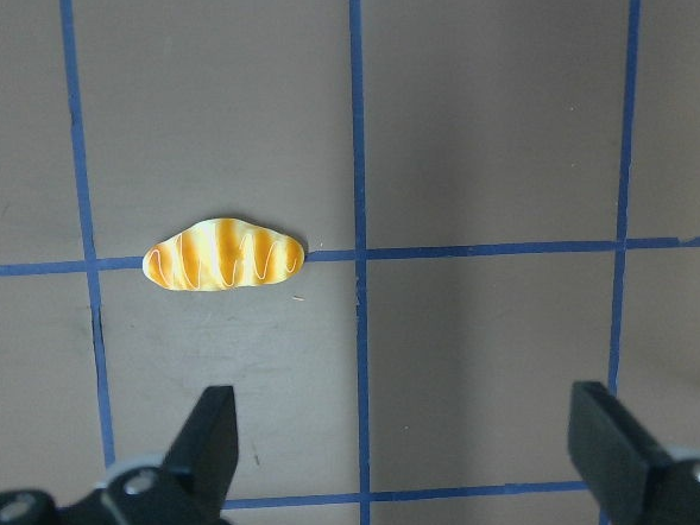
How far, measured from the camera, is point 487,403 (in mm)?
518

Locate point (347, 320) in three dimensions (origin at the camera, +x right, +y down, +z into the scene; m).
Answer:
(-0.002, 0.052, 0.502)

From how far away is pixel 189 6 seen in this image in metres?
0.455

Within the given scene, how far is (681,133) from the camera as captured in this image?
1.571ft

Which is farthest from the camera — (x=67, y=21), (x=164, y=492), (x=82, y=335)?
(x=82, y=335)

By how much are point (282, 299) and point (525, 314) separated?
0.726ft

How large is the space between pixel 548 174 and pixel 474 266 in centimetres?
10.3

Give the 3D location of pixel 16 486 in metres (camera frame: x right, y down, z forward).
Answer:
(-0.311, 0.209, 0.522)

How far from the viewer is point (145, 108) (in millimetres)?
468

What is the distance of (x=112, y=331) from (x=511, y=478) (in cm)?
39.6

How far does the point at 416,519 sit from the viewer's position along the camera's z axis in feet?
1.759

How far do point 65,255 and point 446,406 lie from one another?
1.199 ft

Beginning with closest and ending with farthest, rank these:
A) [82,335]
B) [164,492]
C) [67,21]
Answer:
[164,492], [67,21], [82,335]

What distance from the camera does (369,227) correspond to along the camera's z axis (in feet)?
1.602

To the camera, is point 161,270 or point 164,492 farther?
point 161,270

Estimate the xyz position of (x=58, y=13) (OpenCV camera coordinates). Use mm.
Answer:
(-236, -202, 454)

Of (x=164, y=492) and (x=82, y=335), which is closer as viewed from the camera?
(x=164, y=492)

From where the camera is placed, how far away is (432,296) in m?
0.500

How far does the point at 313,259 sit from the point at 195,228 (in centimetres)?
10.3

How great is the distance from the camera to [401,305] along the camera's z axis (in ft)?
1.643

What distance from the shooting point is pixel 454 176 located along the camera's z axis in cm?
48.2

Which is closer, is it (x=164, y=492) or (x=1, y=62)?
(x=164, y=492)

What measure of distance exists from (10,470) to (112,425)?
10.6 cm
